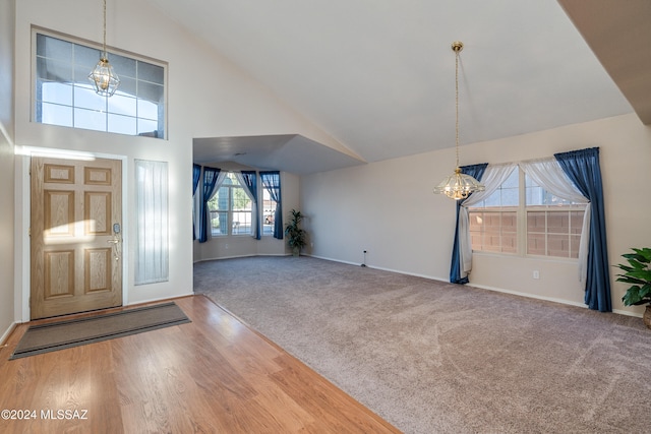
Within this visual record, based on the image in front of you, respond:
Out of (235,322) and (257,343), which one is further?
(235,322)

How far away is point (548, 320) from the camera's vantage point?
3531mm

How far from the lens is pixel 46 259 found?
355cm

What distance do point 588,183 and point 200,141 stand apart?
5972 mm

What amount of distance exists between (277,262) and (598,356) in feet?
21.3

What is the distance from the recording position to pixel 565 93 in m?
3.65

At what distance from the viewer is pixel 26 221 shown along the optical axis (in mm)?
3424

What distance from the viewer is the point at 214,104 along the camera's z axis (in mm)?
4797

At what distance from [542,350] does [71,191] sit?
5.71m

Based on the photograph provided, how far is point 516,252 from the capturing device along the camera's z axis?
4.76m

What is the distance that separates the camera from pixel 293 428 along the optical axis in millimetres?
1729

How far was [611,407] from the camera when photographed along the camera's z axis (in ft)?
6.41

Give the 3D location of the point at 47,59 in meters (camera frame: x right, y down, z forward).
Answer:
(-3.58, -2.03, 3.68)

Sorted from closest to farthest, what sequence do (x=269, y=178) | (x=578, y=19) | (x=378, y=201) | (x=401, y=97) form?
(x=578, y=19)
(x=401, y=97)
(x=378, y=201)
(x=269, y=178)

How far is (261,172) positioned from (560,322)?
8013 mm

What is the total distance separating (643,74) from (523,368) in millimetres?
2505

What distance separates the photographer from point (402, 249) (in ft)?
21.0

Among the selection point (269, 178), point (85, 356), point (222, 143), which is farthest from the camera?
point (269, 178)

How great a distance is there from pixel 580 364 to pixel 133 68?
6390 millimetres

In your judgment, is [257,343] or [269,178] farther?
[269,178]

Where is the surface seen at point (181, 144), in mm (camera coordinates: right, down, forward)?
(-2261, -1134, 4492)

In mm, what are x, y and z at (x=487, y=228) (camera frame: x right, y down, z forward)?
(2914, 201, 5137)

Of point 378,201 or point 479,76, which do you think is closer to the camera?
point 479,76
